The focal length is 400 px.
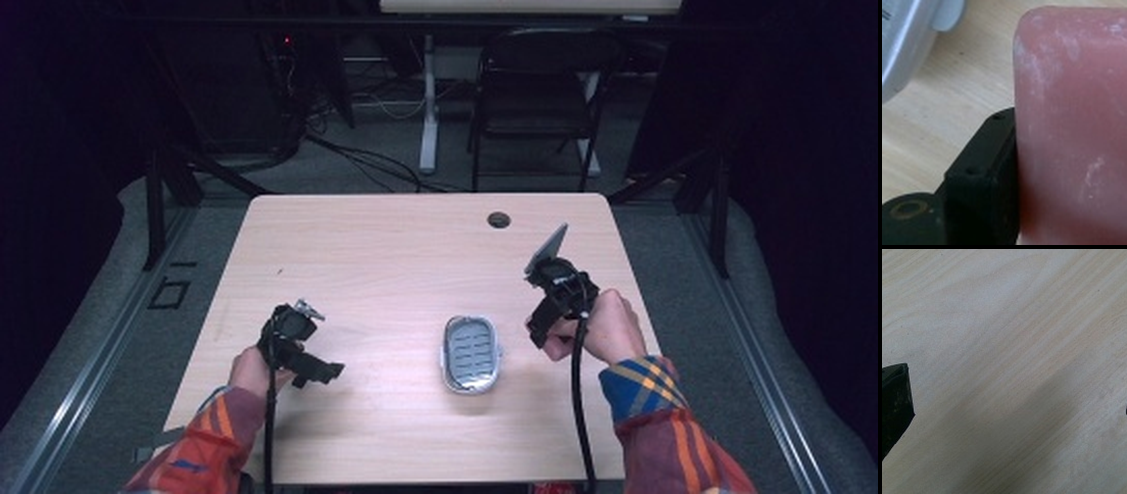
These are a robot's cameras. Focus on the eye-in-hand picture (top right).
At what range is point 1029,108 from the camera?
0.245ft

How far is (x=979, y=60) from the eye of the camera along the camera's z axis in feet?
0.666

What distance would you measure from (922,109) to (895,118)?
16mm

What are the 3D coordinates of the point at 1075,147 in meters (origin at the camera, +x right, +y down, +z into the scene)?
(0.013, 0.005, 0.073)

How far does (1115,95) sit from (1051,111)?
0.48 inches

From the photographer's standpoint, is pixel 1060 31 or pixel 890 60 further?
pixel 890 60

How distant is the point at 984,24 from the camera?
197mm

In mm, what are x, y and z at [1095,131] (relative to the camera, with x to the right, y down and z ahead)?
(17, 2, 71)

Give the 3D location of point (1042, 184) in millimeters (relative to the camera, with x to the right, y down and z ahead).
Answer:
(8, 12, 77)

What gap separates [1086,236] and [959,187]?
0.086ft

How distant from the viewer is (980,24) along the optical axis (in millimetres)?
197

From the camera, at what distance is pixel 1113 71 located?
0.067 metres

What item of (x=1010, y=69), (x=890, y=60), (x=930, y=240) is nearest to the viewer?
(x=930, y=240)

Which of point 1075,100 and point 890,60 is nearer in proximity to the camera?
point 1075,100

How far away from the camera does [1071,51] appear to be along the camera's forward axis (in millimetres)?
69

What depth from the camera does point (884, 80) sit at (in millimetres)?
152

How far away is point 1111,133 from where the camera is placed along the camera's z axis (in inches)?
2.76

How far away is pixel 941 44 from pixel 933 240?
15.3 centimetres

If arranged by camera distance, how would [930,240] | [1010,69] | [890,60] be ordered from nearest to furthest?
[930,240]
[890,60]
[1010,69]

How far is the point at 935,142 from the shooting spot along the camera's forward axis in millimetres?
222

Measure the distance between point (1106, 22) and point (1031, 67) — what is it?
16 mm

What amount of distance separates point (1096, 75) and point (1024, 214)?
1.32 inches

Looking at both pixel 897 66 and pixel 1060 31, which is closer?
pixel 1060 31
